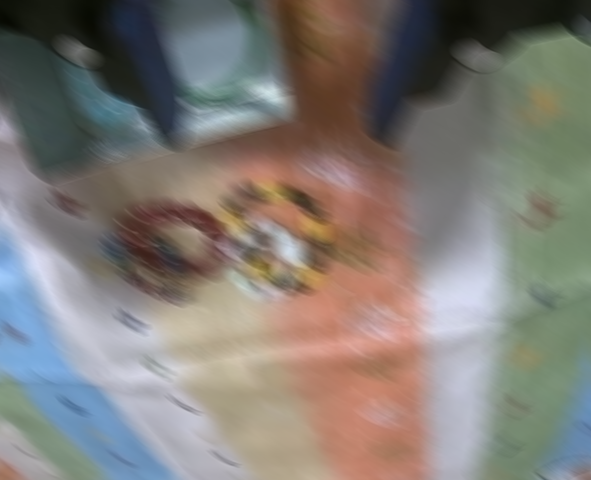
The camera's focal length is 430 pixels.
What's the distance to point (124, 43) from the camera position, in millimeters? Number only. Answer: 74
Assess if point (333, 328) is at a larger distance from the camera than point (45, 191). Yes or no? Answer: yes
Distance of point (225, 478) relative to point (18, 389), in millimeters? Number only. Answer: 275
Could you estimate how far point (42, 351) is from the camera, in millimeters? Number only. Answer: 351
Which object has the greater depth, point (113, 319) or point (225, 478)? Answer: point (225, 478)
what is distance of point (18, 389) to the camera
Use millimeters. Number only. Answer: 395
